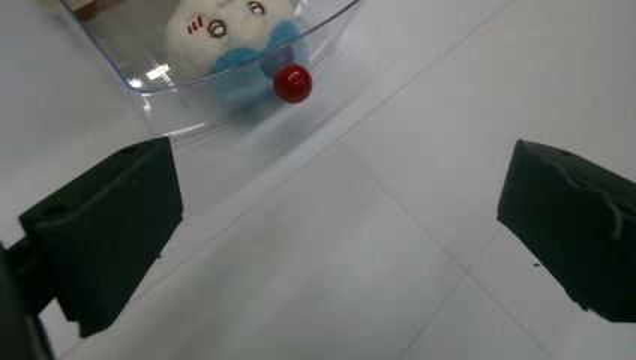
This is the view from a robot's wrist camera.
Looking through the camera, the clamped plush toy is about 140mm away.
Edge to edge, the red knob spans 16mm.
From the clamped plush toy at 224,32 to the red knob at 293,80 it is 36mm.
